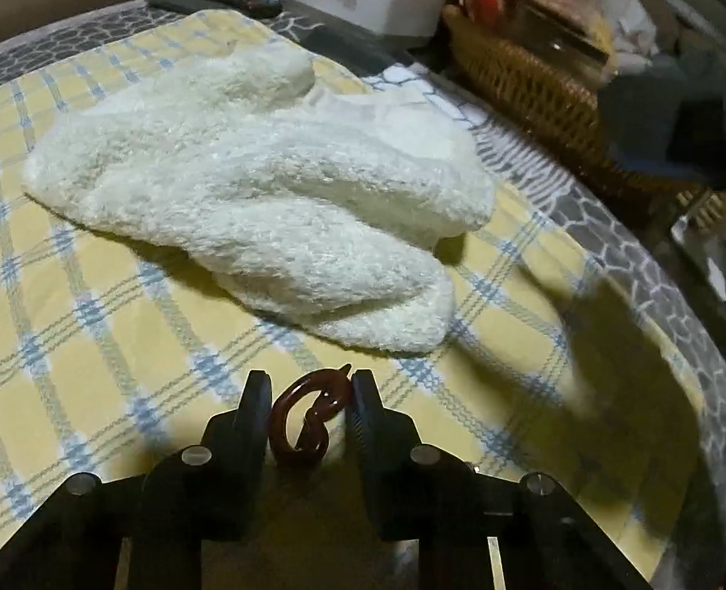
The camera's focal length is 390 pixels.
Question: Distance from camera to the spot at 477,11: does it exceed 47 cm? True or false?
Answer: false

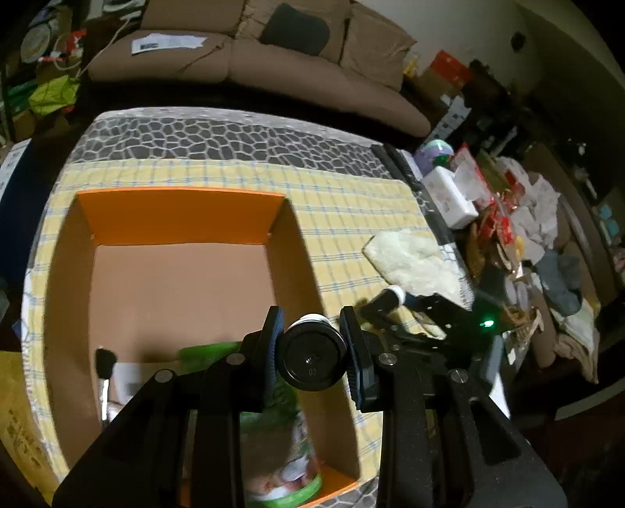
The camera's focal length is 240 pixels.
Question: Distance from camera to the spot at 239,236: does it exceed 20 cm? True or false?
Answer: true

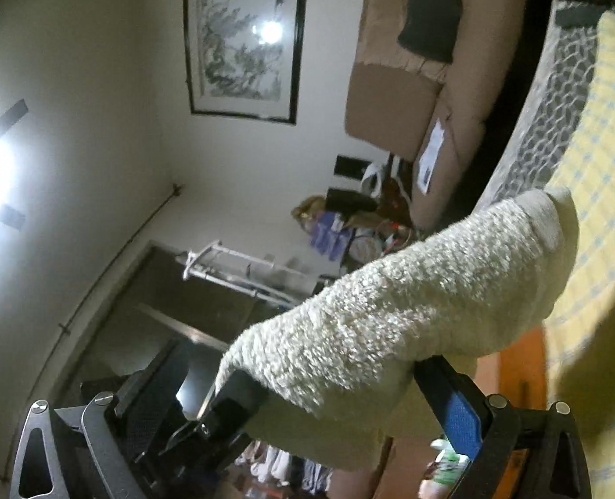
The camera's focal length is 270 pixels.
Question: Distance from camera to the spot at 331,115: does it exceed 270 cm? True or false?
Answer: false

